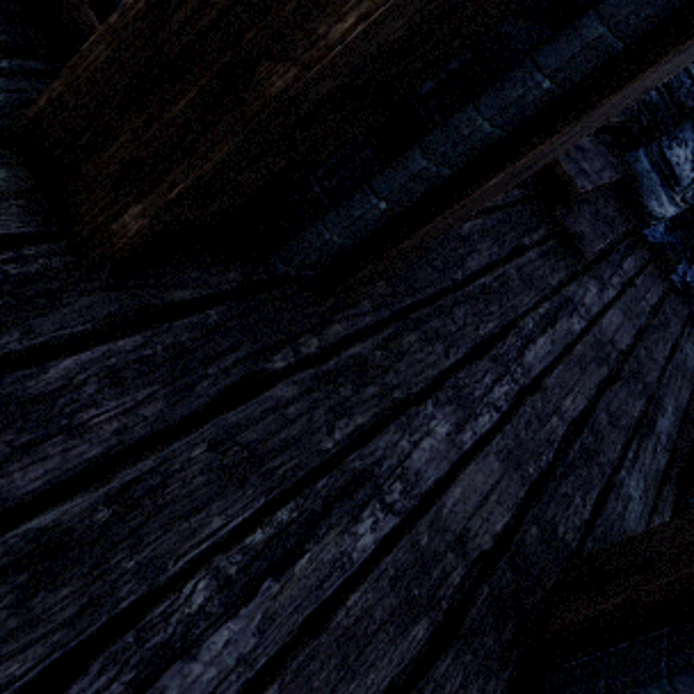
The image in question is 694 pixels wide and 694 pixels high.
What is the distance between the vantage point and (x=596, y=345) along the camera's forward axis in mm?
3614

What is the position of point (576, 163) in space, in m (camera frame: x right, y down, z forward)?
(1.34, -1.07, 4.03)

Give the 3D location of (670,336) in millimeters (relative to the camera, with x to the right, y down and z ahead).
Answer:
(2107, -54, 4581)

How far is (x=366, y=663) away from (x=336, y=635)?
0.10 metres

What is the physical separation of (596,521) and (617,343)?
1312 mm

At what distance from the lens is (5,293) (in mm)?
1573

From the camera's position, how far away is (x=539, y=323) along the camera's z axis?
326 centimetres

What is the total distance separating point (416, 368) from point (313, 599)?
33.7 inches

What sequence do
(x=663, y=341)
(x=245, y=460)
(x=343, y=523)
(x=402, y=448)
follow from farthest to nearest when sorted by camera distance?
(x=663, y=341) → (x=402, y=448) → (x=343, y=523) → (x=245, y=460)

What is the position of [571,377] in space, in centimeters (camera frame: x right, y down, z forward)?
(101, 14, 323)

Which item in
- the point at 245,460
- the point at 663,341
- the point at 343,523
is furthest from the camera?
the point at 663,341

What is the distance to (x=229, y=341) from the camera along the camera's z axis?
1.92 meters

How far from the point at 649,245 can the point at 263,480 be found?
440cm

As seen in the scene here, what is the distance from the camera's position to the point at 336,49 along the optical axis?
4.10 feet

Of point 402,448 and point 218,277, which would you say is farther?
point 402,448

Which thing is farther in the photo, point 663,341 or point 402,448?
point 663,341

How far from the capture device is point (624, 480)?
3126 millimetres

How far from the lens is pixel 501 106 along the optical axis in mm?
1538

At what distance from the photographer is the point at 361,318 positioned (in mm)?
2343

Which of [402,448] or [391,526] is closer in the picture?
[391,526]

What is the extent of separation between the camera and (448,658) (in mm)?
1978

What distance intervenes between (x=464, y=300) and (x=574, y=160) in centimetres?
170

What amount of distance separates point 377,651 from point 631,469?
1824 mm
